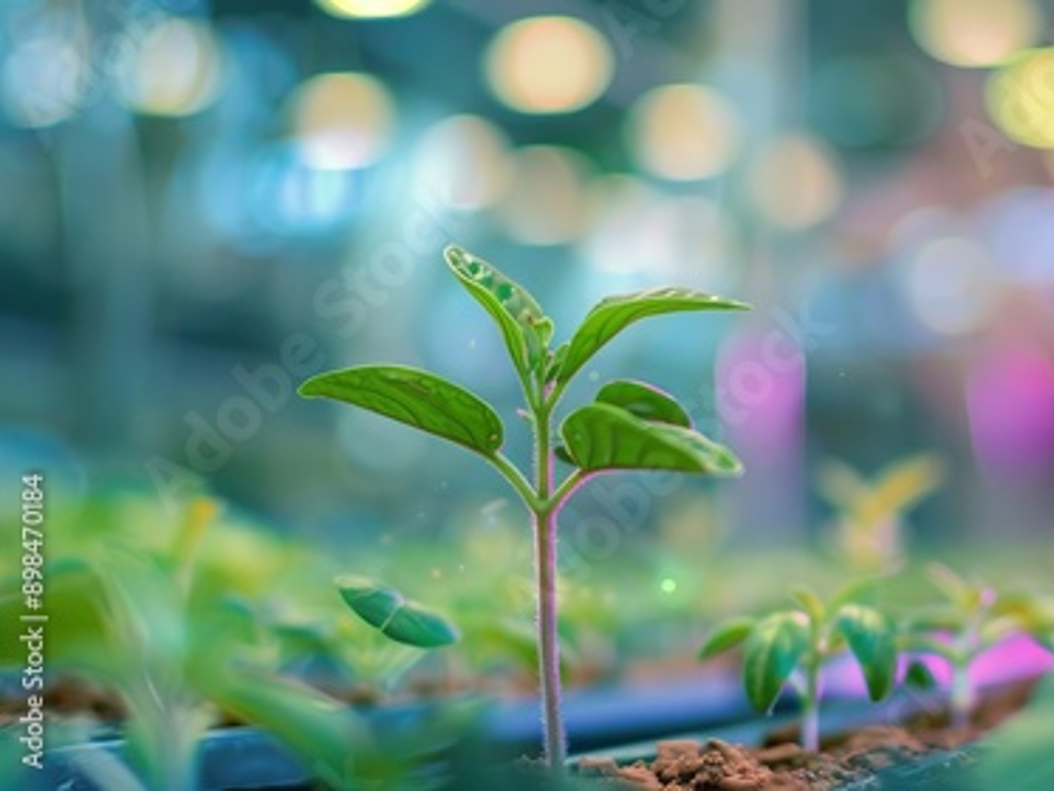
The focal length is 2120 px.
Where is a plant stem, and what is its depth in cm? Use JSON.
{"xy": [546, 589], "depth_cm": 45.1}
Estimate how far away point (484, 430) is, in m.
0.442
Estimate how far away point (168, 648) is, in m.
0.453
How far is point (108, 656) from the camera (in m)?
0.444
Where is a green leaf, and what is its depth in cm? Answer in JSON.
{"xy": [413, 402], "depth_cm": 43.8}
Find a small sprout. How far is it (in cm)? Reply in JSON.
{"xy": [543, 388], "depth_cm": 45.2}
